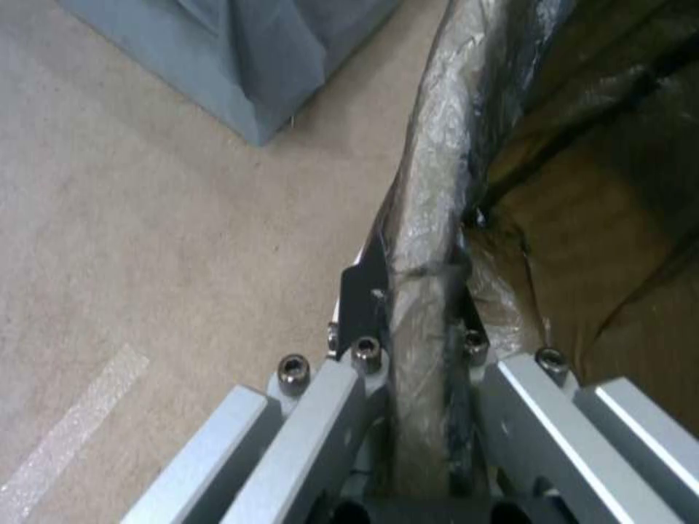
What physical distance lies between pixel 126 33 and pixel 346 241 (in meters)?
0.577

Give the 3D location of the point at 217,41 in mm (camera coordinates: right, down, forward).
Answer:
(-210, -266, 556)

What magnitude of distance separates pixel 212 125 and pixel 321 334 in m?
0.405

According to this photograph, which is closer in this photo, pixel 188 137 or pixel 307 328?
pixel 307 328

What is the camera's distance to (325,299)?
54.5 cm

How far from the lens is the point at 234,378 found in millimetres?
486

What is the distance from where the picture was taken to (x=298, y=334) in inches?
20.41

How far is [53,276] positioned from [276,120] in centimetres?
40.4

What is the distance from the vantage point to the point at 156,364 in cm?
49.1

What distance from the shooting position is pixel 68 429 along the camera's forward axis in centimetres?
44.8

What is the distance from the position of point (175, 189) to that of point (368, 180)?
342mm

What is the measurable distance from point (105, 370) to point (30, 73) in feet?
1.931

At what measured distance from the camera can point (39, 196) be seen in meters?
0.607

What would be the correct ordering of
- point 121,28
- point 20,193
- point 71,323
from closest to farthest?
1. point 71,323
2. point 20,193
3. point 121,28

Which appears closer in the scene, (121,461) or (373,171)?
(121,461)

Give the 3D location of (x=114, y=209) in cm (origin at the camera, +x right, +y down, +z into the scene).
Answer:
(-40.4, -7.4, 60.2)

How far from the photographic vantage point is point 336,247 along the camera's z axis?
1.924 feet

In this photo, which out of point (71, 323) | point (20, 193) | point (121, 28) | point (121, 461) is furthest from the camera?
point (121, 28)

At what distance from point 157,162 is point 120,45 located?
289 millimetres

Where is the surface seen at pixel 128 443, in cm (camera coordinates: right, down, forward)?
(-28.1, 16.8, 44.5)

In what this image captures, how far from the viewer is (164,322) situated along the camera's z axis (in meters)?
0.518

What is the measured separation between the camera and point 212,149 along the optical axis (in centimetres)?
67.0
